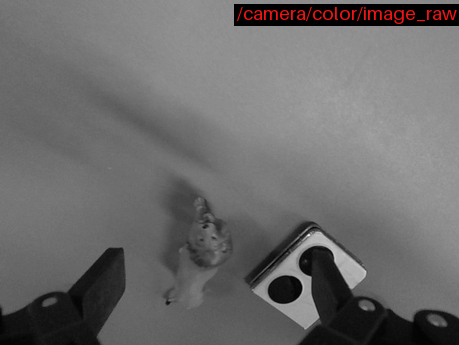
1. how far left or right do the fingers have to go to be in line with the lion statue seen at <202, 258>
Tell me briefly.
Approximately 15 millimetres left.
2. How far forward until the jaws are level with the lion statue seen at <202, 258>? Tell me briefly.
50 millimetres in the pointing direction.
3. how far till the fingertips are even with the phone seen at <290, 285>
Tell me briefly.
About 109 millimetres.
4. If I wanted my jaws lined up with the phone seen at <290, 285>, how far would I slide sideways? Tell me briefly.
Approximately 55 millimetres right.
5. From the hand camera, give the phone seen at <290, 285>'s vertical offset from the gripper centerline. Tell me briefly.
Just 66 millimetres down.
